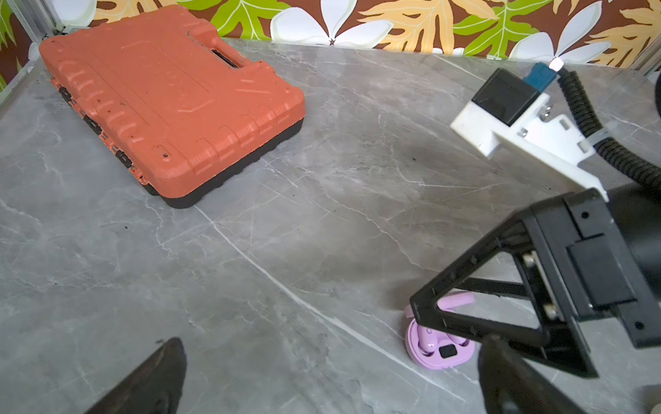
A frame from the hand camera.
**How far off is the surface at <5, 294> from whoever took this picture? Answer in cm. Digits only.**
24.5

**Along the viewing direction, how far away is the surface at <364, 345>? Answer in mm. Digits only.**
262

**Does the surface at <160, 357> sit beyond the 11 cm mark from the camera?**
No.

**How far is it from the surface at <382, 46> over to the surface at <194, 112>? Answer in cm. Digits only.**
41.6

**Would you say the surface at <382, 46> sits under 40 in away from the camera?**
Yes.

